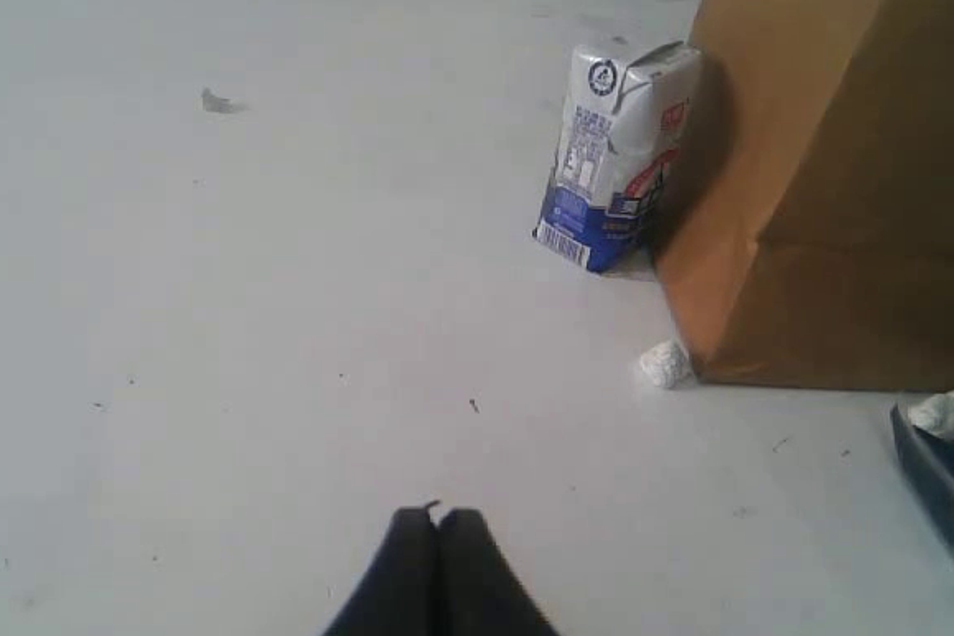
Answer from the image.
Q1. How wide do my fingers need to spread to hold the blue-and-white carton near (630, 94)?
A1. Roughly 2.0 inches

Q2. Let me check the distance from the bag near (809, 238) to the blue-and-white carton near (630, 94).
A2. Roughly 3.5 inches

Q3. I need the length of the blue-and-white carton near (630, 94).
A3. Roughly 4.1 inches

